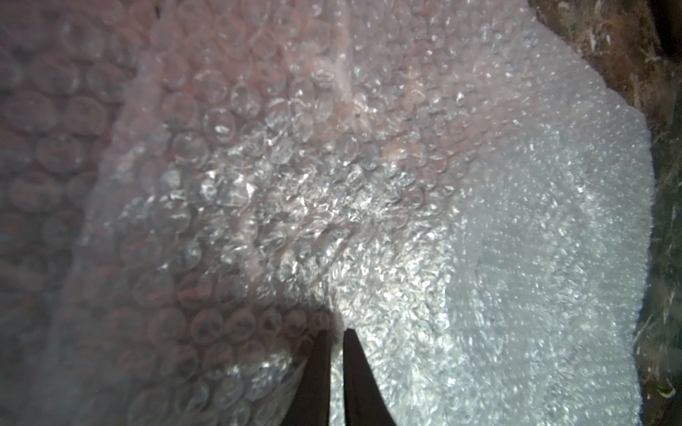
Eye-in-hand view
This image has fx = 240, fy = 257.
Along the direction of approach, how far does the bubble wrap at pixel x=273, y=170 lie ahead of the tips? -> Roughly 2.2 cm
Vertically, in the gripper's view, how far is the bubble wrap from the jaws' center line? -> Up 5.9 cm
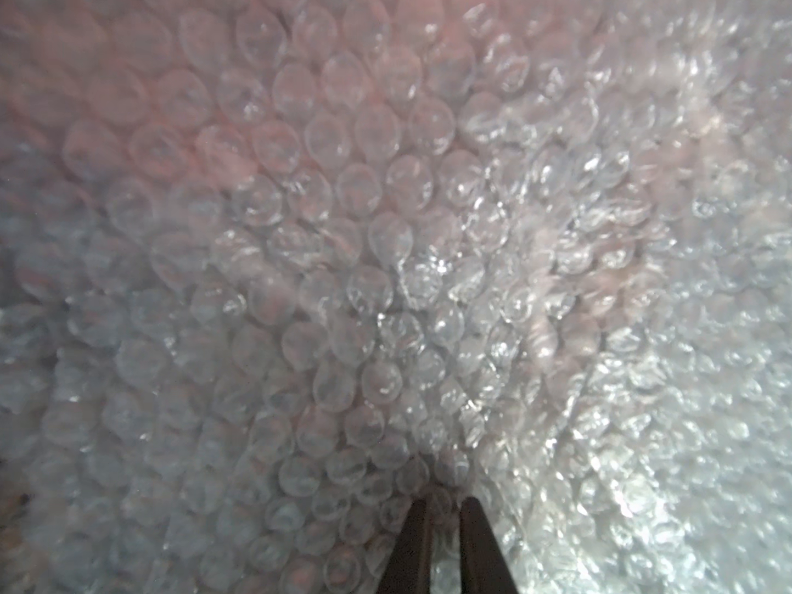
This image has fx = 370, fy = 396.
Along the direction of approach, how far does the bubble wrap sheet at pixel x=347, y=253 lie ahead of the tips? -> Roughly 2.1 cm
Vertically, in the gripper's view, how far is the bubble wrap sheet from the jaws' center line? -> Up 5.9 cm
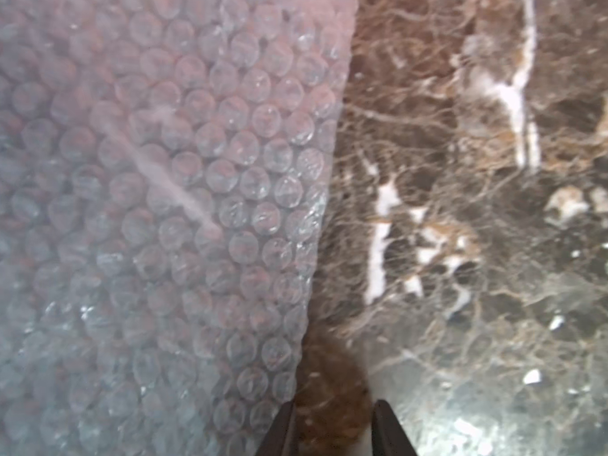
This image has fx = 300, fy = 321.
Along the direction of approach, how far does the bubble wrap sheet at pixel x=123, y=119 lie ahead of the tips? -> Roughly 4.0 cm
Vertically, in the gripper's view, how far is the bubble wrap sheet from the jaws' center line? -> Up 7.8 cm
